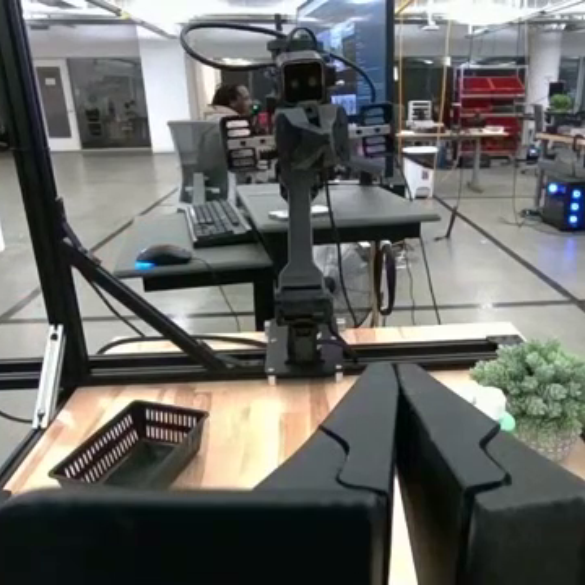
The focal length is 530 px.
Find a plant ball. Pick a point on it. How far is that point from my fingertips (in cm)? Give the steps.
Where the fingertips would meet: pixel (395, 385), depth ~ 10.9 cm
Plant ball: pixel (543, 387), depth ~ 59.7 cm
Forward = object depth - fingertip depth = 59.7 - 10.9 = 48.8 cm
Right of the fingertips ~ 21.5 cm
Down from the fingertips ~ 8.5 cm
Distance = sqrt(forward**2 + right**2 + down**2) = sqrt(48.8**2 + 21.5**2 + 8.5**2) = 54.0 cm
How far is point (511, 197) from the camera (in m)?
6.02
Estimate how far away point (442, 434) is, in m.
0.07
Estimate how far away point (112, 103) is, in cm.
527.3
